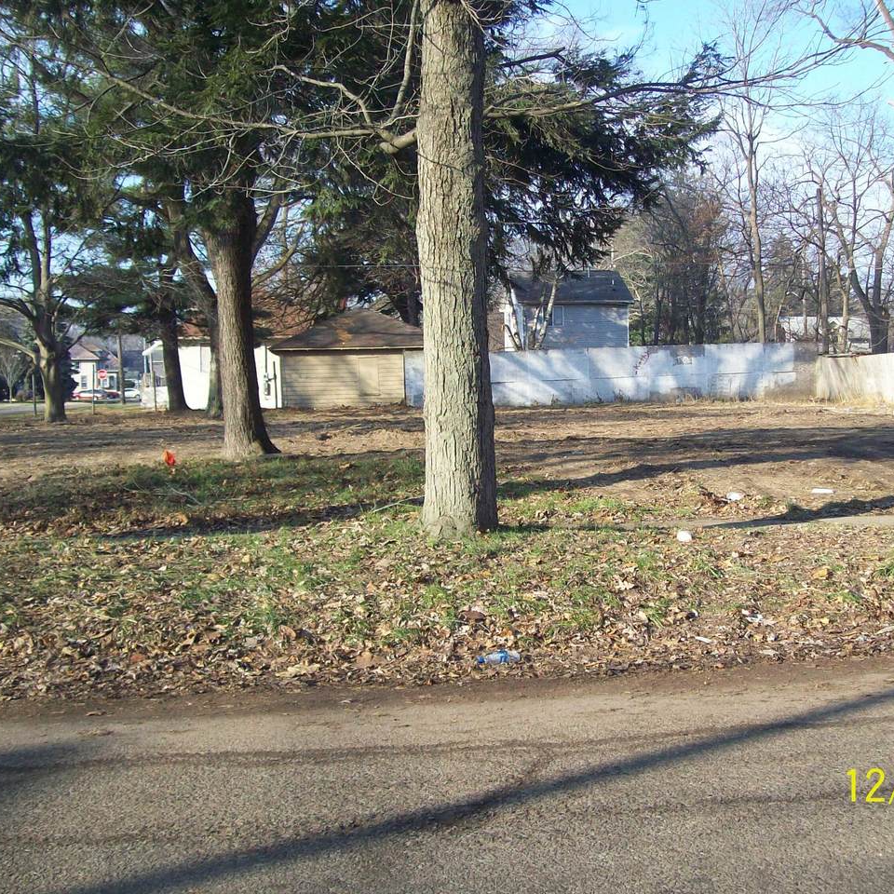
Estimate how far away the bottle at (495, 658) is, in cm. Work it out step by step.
Opposite edges: (475, 659), (520, 656)
Actual size ≈ 20.8 cm
Apparent size = sqrt((520 - 475)^2 + (659 - 656)^2) = 45 px
Focal length ≈ 1240 px
Depth = focal length * actual size / apparent size = 1240 * 20.8 / 45 = 573.2 cm
